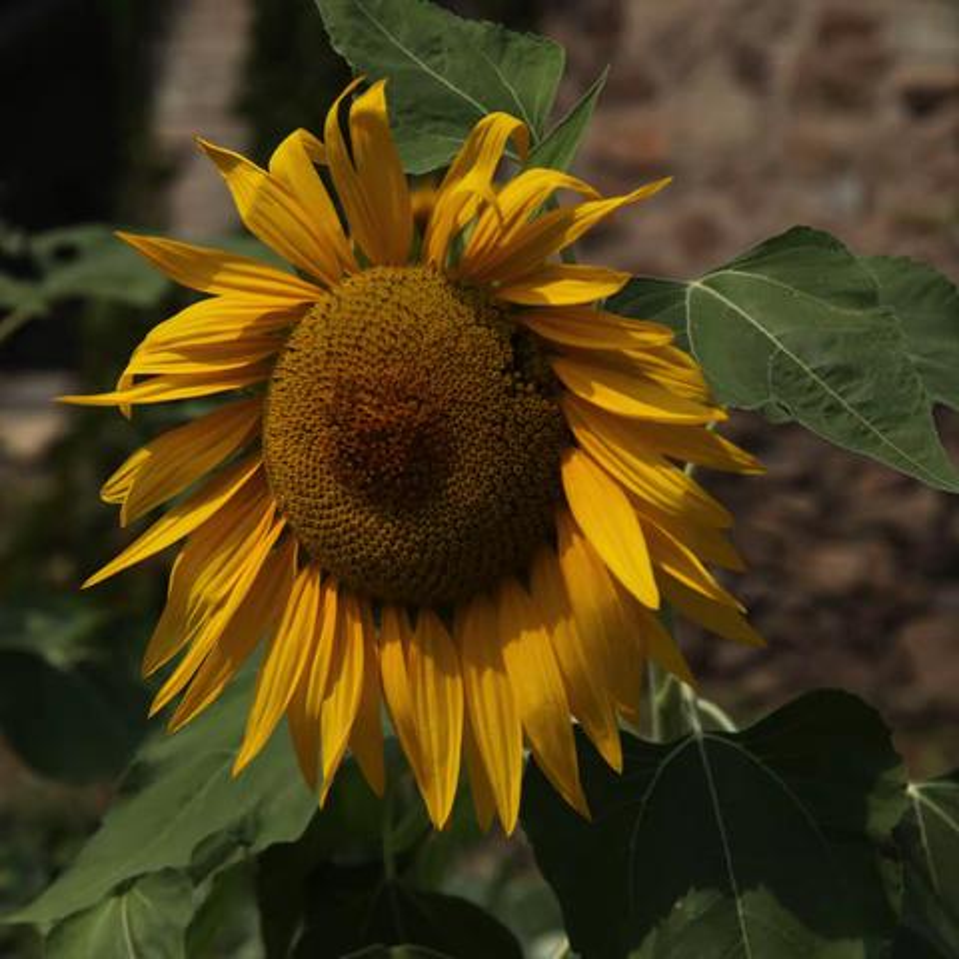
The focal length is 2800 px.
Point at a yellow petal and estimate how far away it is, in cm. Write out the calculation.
Pixel: (492, 706)
Edges: (474, 598), (512, 830)
Size in pixels = √((512 - 474)² + (830 - 598)²) = 235 px
Real size ≈ 7.1 cm
Depth = focal length × real size / size in pixels = 2800 × 7.1 / 235 = 84.6 cm
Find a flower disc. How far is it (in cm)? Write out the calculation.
Pixel: (412, 438)
Edges: (368, 270), (456, 598)
Size in pixels = √((456 - 368)² + (598 - 270)²) = 340 px
Real size ≈ 10.4 cm
Depth = focal length × real size / size in pixels = 2800 × 10.4 / 340 = 85.6 cm
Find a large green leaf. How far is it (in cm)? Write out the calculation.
Pixel: (184, 810)
Edges: (8, 918), (288, 746)
Size in pixels = √((288 - 8)² + (918 - 746)²) = 329 px
Real size ≈ 11.1 cm
Depth = focal length × real size / size in pixels = 2800 × 11.1 / 329 = 94.5 cm
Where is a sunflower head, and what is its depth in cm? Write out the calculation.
Pixel: (422, 466)
Edges: (338, 100), (512, 826)
Size in pixels = √((512 - 338)² + (826 - 100)²) = 747 px
Real size ≈ 22.8 cm
Depth = focal length × real size / size in pixels = 2800 × 22.8 / 747 = 85.5 cm
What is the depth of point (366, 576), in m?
0.872
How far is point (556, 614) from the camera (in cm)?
84.9
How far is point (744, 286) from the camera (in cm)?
85.9
